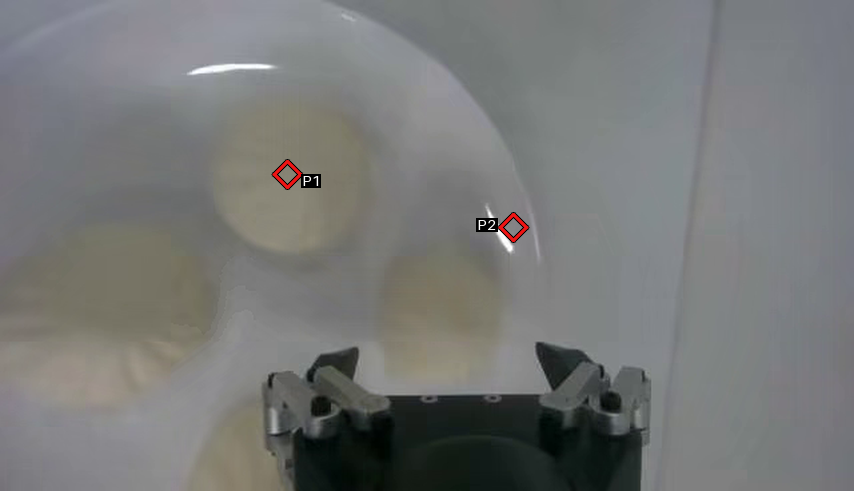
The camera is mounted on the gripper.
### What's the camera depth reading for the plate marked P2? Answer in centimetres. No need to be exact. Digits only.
28

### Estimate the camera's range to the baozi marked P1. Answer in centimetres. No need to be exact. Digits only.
24

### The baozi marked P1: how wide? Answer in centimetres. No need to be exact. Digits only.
8

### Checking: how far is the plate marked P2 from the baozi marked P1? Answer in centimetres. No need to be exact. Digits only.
14

